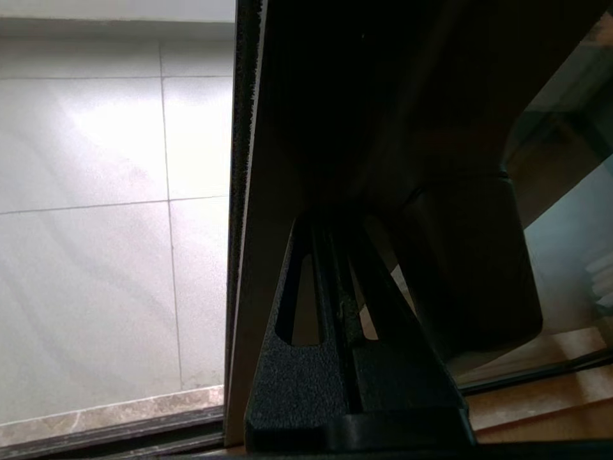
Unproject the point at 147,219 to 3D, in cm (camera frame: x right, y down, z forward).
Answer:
(-55.6, -3.6, 142.2)

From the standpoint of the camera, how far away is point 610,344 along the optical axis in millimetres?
1494

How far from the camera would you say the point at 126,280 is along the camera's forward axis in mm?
1299

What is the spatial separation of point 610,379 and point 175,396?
1461mm

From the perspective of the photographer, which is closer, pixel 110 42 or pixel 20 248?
pixel 20 248

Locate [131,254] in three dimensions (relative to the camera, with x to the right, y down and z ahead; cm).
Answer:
(-58.3, 8.2, 134.5)

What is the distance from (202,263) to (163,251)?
0.449 feet

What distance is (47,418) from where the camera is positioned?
40.25 inches

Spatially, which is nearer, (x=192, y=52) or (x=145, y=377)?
(x=145, y=377)

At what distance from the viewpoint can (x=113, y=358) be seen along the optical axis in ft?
3.86

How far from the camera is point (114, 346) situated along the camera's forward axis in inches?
47.08

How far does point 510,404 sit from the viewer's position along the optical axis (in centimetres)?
131.9

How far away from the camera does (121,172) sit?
148.7 cm

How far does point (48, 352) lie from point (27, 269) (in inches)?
11.02

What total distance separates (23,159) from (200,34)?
96.7 centimetres

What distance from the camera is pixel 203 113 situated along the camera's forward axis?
1701 millimetres

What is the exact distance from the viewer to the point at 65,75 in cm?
163.5

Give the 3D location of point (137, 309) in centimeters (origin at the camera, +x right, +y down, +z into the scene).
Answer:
(-52.9, 24.9, 126.5)

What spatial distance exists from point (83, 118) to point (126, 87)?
22.6cm

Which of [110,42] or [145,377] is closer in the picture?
[145,377]

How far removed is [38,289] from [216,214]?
23.97 inches
